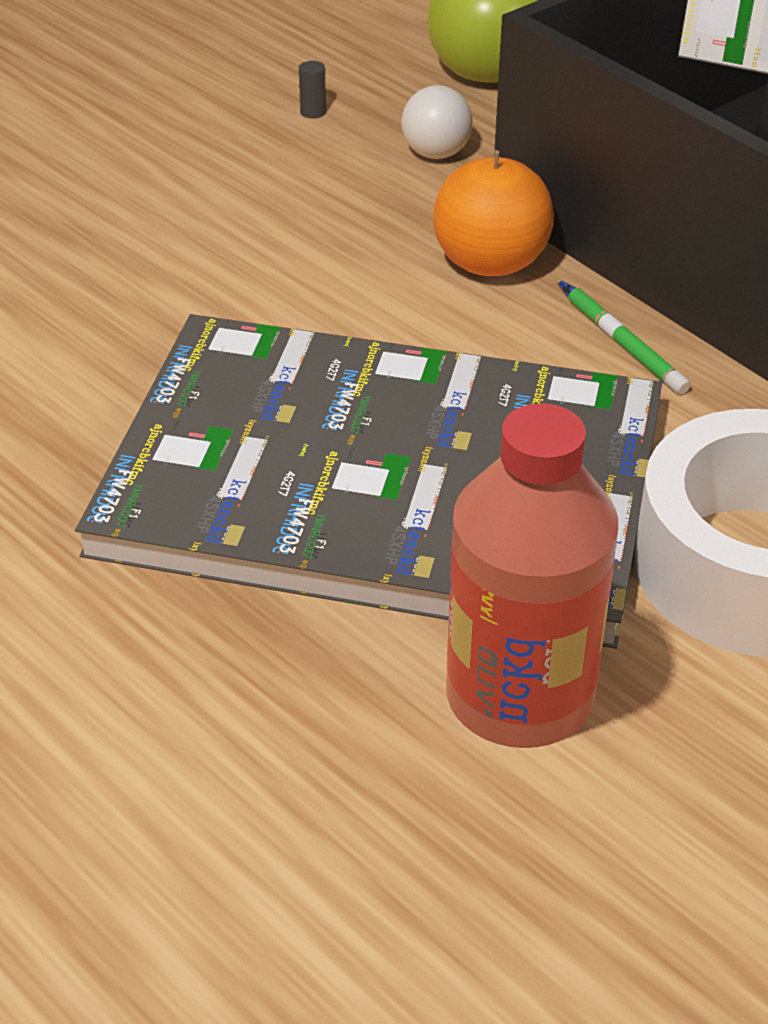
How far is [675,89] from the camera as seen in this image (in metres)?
0.999

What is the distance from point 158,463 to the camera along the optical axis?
0.769 metres

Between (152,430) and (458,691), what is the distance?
21.6 centimetres

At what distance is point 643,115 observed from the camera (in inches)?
32.59

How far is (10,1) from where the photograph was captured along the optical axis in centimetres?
115.0

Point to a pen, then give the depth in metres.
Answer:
(626, 338), 0.855 metres

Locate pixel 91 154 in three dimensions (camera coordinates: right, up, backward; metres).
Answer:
(-0.179, 0.218, -1.002)

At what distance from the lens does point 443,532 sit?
0.736 meters

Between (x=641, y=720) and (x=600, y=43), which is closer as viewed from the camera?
(x=641, y=720)

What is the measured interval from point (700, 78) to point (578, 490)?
50.0 centimetres

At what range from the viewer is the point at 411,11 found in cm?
114.0

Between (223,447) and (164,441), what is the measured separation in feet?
0.094

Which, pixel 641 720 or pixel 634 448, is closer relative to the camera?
pixel 641 720

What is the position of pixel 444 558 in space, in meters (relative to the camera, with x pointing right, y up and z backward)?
(0.027, -0.021, -0.724)

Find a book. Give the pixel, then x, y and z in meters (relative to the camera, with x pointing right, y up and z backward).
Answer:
[341, 462], at (-0.020, 0.023, -0.770)

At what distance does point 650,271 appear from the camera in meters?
0.876

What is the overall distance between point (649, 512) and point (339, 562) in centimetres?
13.7

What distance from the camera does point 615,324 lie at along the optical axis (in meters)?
0.863

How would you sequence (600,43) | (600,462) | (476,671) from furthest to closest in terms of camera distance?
(600,43)
(600,462)
(476,671)
